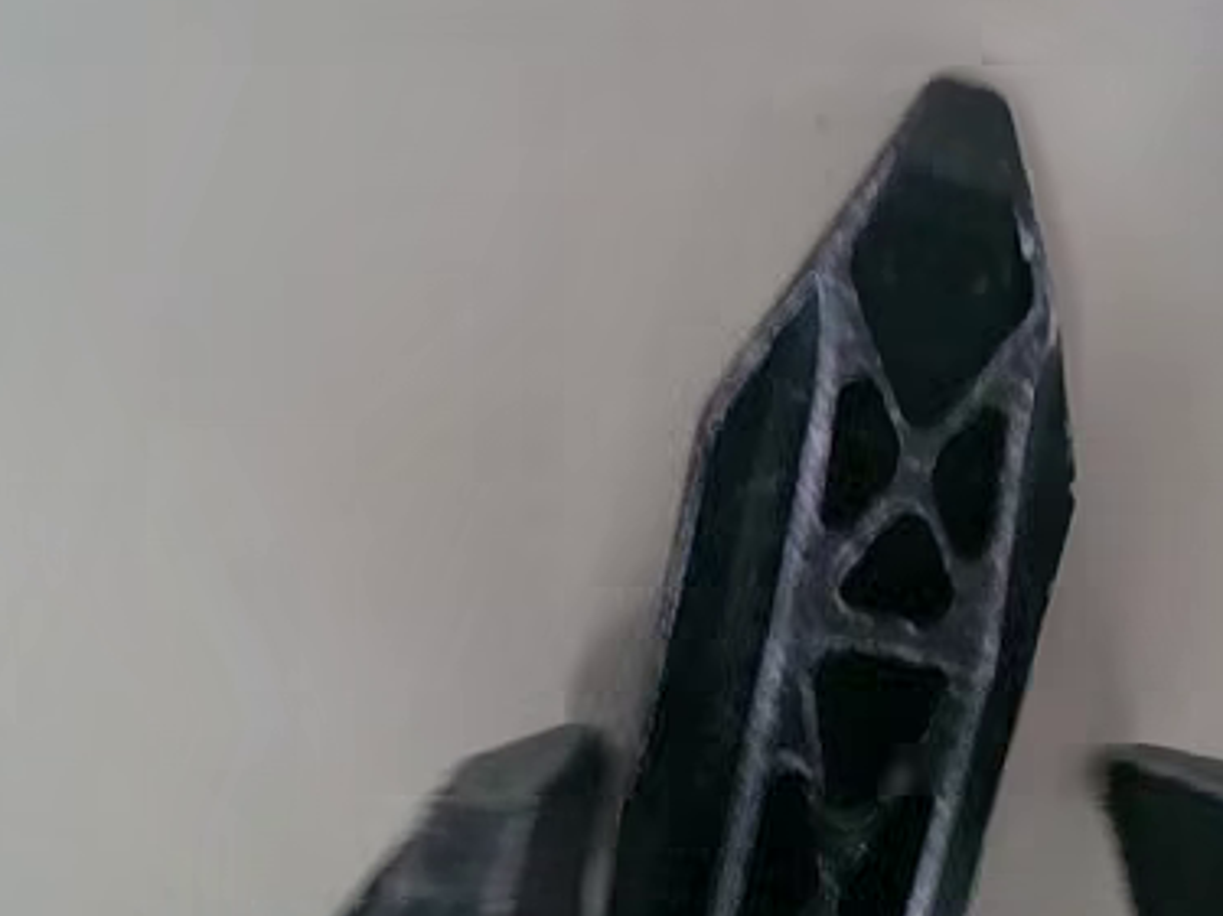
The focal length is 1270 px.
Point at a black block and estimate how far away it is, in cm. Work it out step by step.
Position in the image: (878, 490)
Endpoints: (671, 577), (1031, 654)
Size in the image = √((1031 - 671)² + (654 - 577)²) = 368 px
Real size ≈ 2.5 cm
Distance from the camera = focal length · real size / size in the image = 1270 · 2.5 / 368 = 8.6 cm
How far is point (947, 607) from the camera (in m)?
0.084
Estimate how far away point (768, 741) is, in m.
0.084
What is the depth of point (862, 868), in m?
0.086
